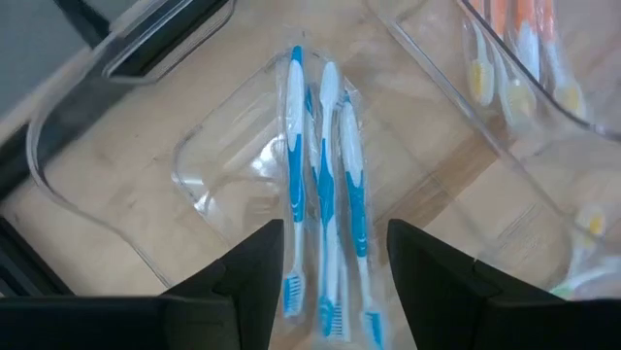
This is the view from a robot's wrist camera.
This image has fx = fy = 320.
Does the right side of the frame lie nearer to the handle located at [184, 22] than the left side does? No.
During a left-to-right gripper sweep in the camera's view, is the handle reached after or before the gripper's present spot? Before.
